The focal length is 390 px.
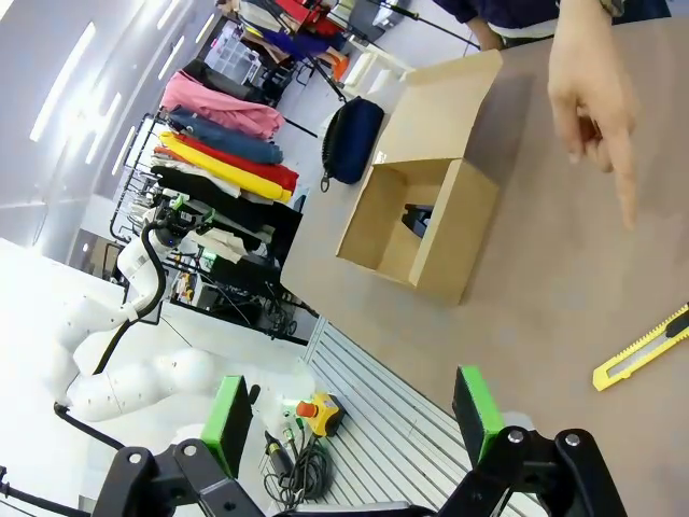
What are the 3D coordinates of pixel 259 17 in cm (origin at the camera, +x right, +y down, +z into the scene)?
(-96.9, -284.1, 375.3)

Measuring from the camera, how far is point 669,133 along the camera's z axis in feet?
1.00

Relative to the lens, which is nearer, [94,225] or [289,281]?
[289,281]

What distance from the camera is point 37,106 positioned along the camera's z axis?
220.0 centimetres

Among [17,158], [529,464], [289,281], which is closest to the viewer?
[529,464]

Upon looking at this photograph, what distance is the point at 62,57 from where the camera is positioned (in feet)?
7.29

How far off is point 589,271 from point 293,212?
195.6cm

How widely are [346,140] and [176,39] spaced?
21.032ft

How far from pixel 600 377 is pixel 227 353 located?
3.497 feet

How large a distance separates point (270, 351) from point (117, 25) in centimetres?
393.8

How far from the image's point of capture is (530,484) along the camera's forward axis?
87 millimetres

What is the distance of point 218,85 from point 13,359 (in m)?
1.77

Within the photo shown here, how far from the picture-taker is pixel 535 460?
0.09m

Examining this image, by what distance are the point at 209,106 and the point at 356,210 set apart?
5.562 ft

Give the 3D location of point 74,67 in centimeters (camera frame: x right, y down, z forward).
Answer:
(-242.6, -178.9, 256.5)

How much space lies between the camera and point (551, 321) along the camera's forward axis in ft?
1.28

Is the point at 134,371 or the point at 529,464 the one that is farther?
the point at 134,371

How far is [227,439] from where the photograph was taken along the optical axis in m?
0.11

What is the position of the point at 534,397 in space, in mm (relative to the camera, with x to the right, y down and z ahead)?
(207, 144, 374)

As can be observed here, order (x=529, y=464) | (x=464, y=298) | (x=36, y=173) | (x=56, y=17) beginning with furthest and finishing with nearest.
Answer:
1. (x=36, y=173)
2. (x=56, y=17)
3. (x=464, y=298)
4. (x=529, y=464)

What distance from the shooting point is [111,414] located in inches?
27.05

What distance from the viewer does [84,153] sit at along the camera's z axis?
4.13 metres

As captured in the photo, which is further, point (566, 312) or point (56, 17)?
point (56, 17)
